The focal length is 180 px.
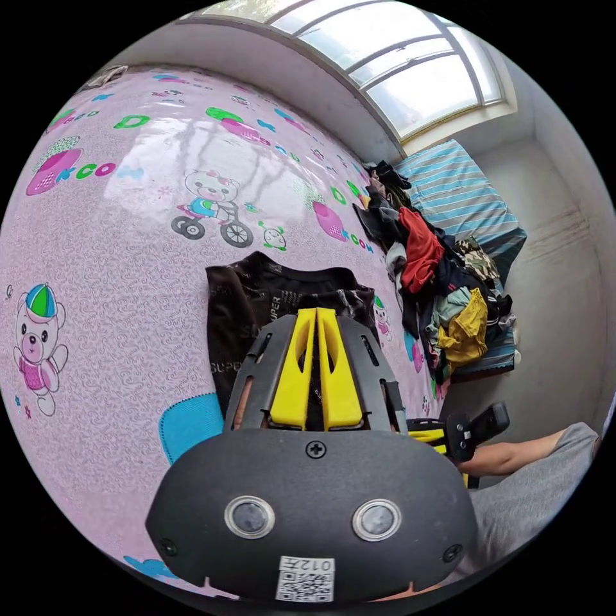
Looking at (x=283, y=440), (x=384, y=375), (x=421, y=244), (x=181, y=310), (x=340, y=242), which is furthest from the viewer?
(x=421, y=244)

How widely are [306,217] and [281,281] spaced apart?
8.58 inches

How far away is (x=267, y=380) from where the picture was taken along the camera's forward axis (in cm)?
7.5

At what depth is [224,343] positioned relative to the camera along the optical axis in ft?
0.660

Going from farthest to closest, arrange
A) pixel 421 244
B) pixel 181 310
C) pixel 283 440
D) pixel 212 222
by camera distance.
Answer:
pixel 421 244
pixel 212 222
pixel 181 310
pixel 283 440

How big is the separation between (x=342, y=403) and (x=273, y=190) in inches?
17.58

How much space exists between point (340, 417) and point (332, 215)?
0.567 m

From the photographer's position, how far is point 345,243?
50.1cm

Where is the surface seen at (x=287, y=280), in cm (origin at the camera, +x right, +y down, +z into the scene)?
(-3.7, -5.7, 30.4)

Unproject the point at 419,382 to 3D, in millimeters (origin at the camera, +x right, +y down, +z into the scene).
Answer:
(456, 286, 631)

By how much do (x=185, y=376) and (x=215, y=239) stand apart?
0.640ft

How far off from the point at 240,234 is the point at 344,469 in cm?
31.4

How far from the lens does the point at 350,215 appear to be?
0.609 m

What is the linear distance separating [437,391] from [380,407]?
3.643ft

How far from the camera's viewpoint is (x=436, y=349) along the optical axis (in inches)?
30.46

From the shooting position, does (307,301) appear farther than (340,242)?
No

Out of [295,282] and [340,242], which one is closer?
[295,282]

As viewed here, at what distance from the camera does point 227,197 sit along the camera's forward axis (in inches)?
10.63

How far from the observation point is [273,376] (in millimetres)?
77

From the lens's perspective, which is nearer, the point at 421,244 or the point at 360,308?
the point at 360,308

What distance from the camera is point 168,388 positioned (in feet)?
0.488

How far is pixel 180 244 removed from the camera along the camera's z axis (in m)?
0.198

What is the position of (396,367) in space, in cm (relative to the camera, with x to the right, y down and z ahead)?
(26.6, 16.7, 50.1)
